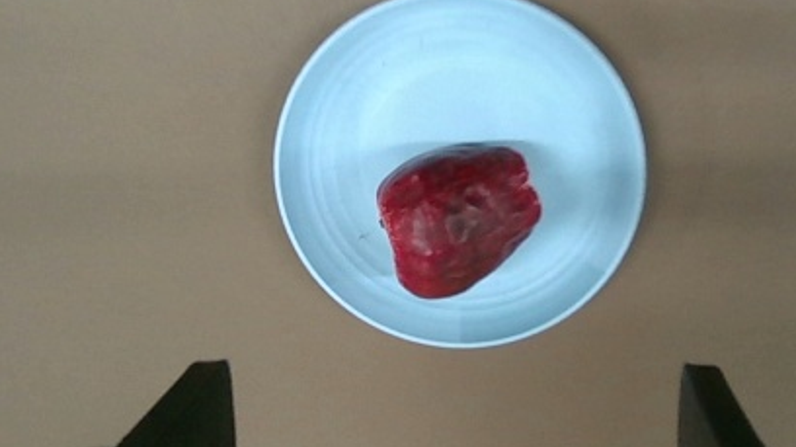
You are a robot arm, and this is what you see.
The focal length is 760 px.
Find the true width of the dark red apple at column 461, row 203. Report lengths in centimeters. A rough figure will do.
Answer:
8 cm
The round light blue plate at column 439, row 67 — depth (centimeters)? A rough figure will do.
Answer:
42 cm
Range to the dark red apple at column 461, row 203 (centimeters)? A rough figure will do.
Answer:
37 cm
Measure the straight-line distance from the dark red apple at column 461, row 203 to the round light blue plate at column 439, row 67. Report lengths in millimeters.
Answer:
86 mm
